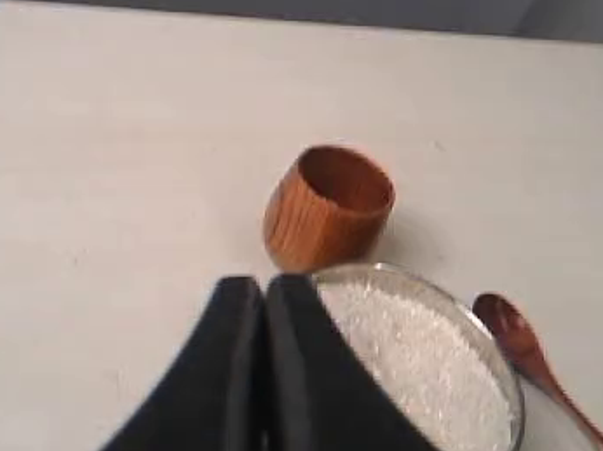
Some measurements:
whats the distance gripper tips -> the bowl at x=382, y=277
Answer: 41.1 cm, roughly.
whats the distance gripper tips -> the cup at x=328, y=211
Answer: 41.0 cm, roughly.
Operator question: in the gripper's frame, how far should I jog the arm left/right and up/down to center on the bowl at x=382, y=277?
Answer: You'd move 7.6 cm right and 20.3 cm down.
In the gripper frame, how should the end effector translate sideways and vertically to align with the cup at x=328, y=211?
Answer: Move the gripper 4.4 cm right and 17.0 cm down.
